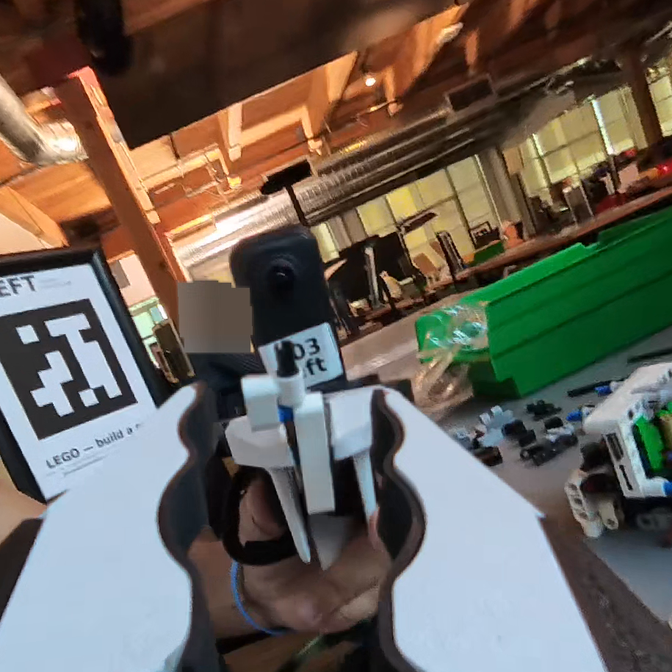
The point at (1, 280) lies at roughly 27.6 in from the camera.
The point at (216, 73) lies at roughly 177.5 in from the camera.
The point at (620, 537) lies at roughly 11.1 in from the camera.
The point at (558, 345) lies at roughly 23.9 in from the camera.
The point at (273, 5) lies at roughly 175.1 in from the camera.
